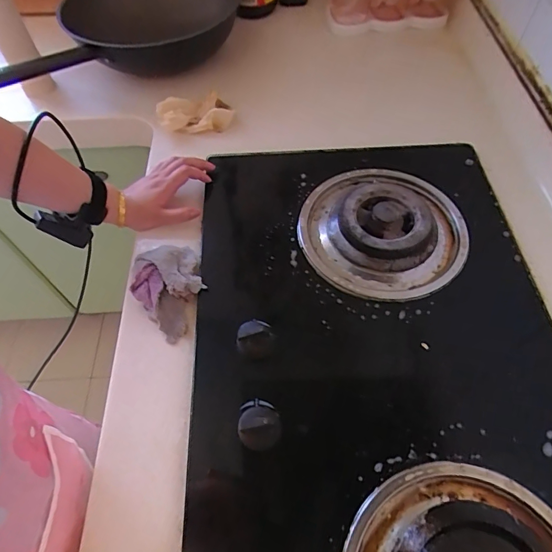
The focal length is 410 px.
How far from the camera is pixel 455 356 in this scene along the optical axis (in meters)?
0.45

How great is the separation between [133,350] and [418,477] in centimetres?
33.5

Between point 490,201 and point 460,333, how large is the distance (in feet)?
0.83

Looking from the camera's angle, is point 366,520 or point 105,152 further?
point 105,152

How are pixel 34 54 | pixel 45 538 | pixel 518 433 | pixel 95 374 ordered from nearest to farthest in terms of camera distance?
1. pixel 45 538
2. pixel 518 433
3. pixel 34 54
4. pixel 95 374

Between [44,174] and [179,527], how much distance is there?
1.383 ft

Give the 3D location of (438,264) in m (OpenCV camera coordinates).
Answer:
(0.215, -0.015, 0.534)

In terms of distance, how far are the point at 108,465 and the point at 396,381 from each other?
1.040 ft

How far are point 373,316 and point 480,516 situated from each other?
0.719 feet

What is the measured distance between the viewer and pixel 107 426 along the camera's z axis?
43.1 centimetres

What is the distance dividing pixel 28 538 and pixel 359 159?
0.61 meters

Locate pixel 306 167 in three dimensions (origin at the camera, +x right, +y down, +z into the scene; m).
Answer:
(0.047, -0.169, 0.637)

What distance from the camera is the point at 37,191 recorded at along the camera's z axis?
1.633ft

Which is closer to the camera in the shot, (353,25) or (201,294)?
(201,294)

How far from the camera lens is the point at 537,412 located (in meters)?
0.42

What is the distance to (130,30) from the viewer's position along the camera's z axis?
2.985ft

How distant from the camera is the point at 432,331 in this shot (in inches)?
18.64

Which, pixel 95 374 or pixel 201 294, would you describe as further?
pixel 95 374

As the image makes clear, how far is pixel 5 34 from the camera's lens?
27.00 inches

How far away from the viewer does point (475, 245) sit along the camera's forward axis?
55.2 cm

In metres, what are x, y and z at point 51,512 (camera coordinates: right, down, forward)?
(-0.200, 0.211, 0.360)

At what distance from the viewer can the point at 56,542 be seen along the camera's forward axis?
0.36m

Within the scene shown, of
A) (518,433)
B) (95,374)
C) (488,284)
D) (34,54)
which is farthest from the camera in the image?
(95,374)
